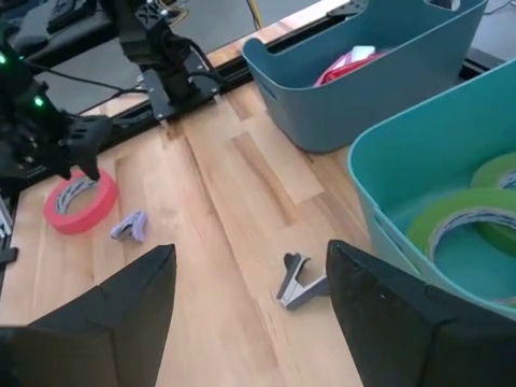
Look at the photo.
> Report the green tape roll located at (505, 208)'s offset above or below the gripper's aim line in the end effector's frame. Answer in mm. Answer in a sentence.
The TCP, moving up or down in gripper coordinates to center on the green tape roll located at (505, 208), needs to go 57mm down.
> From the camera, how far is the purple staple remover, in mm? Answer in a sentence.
The purple staple remover appears at a camera distance of 485mm.
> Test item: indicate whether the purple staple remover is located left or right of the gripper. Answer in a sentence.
Relative to the gripper, the purple staple remover is on the left.
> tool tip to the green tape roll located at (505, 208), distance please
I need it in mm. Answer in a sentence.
From the fingertips, the distance to the green tape roll located at (505, 208) comes to 295mm.
